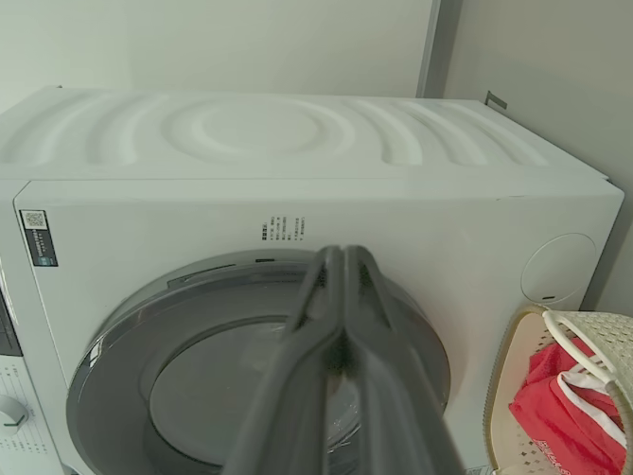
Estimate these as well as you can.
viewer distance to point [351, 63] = 36.6 in
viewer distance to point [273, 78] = 36.0 in
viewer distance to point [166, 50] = 33.5 in
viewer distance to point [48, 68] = 32.9 in
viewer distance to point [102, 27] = 32.2 in
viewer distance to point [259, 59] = 35.1 in
